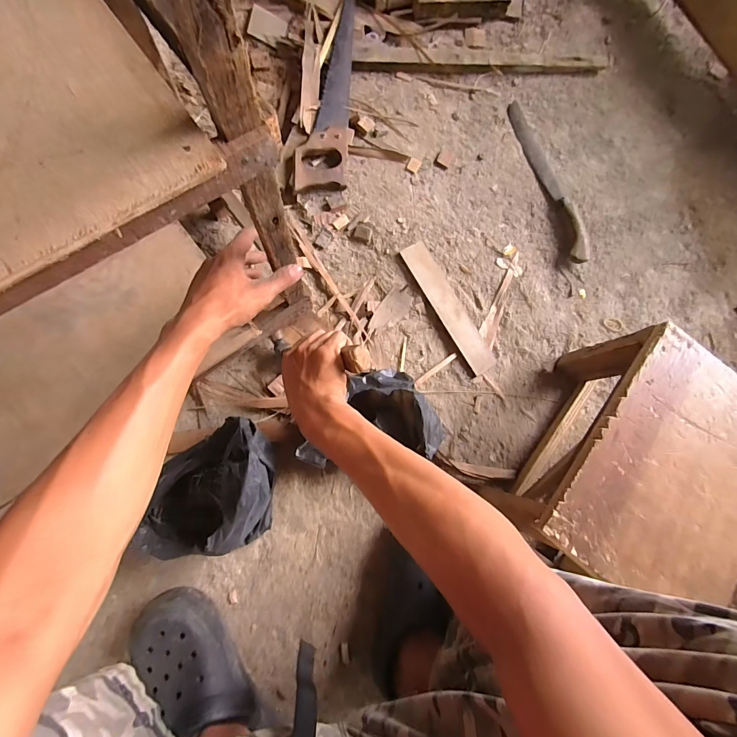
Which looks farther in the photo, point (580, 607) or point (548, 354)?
point (548, 354)

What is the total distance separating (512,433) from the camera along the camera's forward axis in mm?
654

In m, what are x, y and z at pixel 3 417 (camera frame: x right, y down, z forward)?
(-0.469, 0.064, 0.471)

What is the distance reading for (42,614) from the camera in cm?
21.5

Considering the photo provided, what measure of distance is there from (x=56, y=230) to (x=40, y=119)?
0.08 m

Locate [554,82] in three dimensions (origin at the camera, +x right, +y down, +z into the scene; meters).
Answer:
(0.394, -0.606, 0.775)

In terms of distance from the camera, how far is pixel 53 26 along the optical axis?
25.0 centimetres

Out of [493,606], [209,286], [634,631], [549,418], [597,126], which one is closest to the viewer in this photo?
[493,606]

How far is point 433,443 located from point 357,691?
38.2 centimetres

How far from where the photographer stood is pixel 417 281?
0.66m

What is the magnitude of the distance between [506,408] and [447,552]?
45.2cm

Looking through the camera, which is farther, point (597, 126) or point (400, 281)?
point (597, 126)

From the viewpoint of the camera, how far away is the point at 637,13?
0.82 m

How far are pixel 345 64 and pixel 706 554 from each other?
3.078ft

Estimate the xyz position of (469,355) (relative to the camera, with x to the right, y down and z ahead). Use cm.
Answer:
(18.3, -2.4, 66.5)

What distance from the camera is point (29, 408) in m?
0.47

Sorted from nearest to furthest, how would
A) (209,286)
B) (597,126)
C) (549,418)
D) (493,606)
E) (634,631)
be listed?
(493,606) → (634,631) → (209,286) → (549,418) → (597,126)

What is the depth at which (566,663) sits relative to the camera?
201mm

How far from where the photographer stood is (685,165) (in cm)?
79.1

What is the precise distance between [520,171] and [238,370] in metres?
0.66

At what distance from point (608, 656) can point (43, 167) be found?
44.4cm

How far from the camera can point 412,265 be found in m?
0.66
